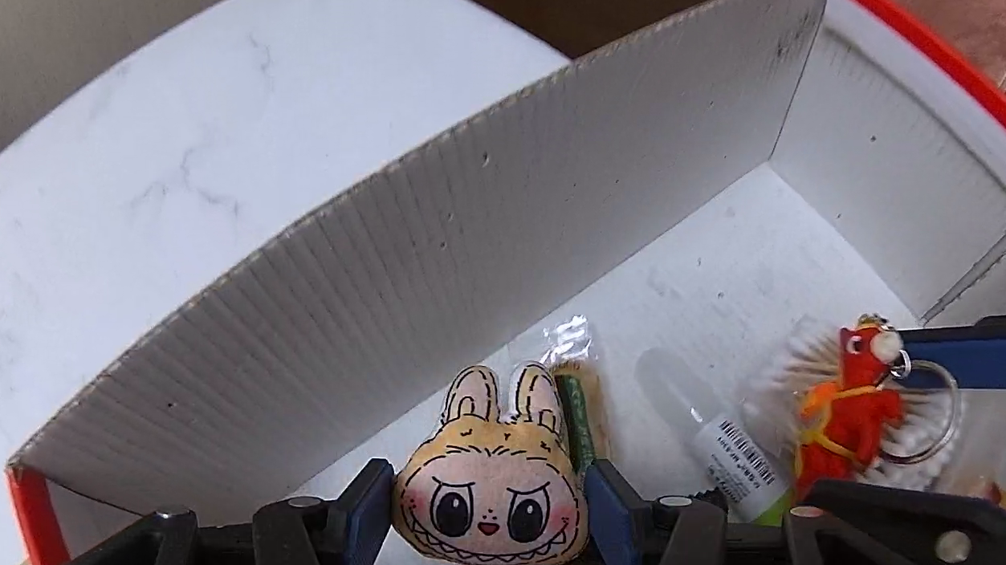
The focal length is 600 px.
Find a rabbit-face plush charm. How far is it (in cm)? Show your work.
Location: (488, 491)
Edge pixels: (402, 469), (570, 463)
Apparent size = √((570 - 402)² + (469 - 463)²) = 168 px
Real size ≈ 4.2 cm
Depth = focal length · real size / apparent size = 600 · 4.2 / 168 = 15.0 cm
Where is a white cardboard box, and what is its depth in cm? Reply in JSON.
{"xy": [783, 151], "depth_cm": 22.7}
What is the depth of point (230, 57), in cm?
31.1
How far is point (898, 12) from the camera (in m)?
0.136
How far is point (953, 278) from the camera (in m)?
0.175
